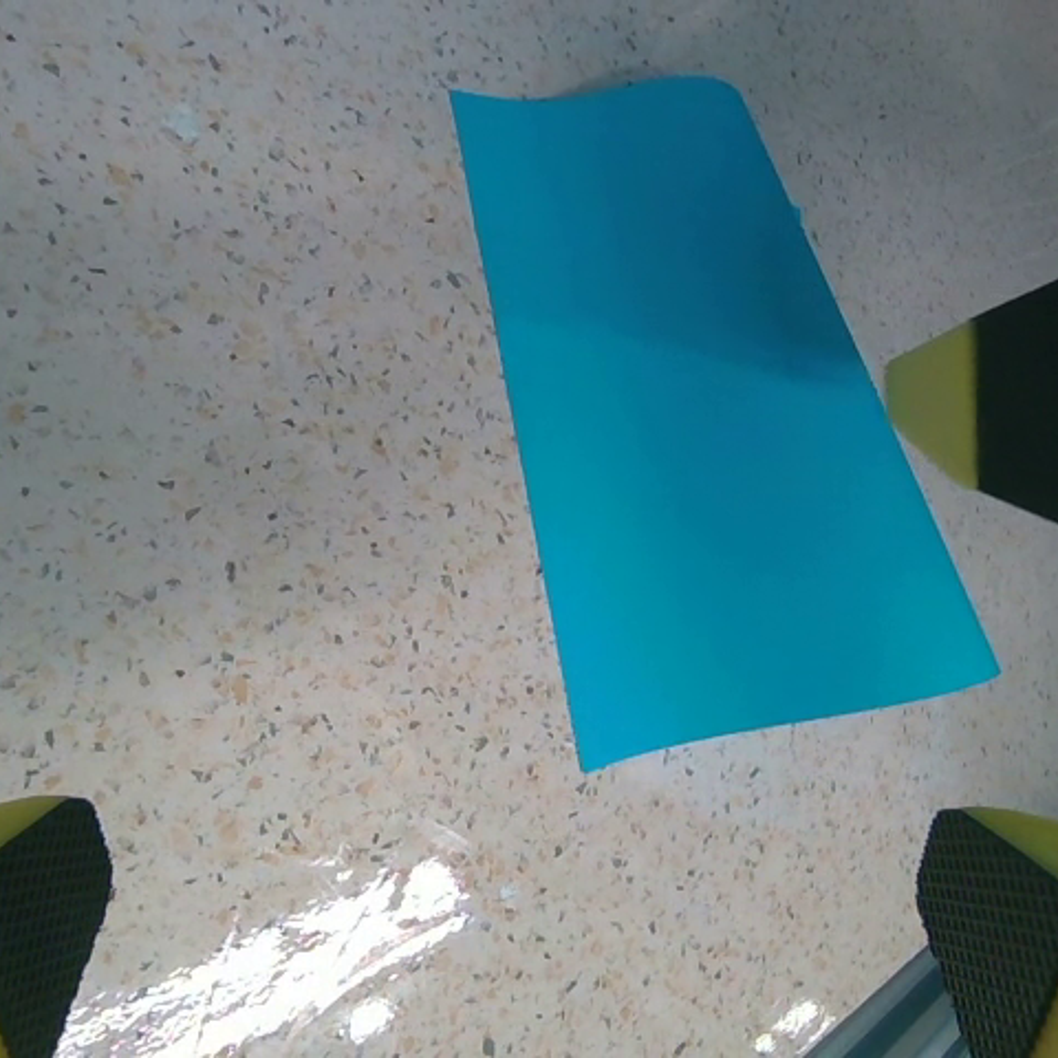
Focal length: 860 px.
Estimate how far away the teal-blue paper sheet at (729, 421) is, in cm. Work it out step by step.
Physical size ≈ 22.0 cm
Endpoints: (661, 79), (790, 721)
Apparent size = √((790 - 661)² + (721 - 79)²) = 655 px
Depth = focal length × physical size / apparent size = 860 × 22.0 / 655 = 28.9 cm
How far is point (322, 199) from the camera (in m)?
0.204
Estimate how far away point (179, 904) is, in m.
0.167
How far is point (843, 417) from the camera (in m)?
0.312
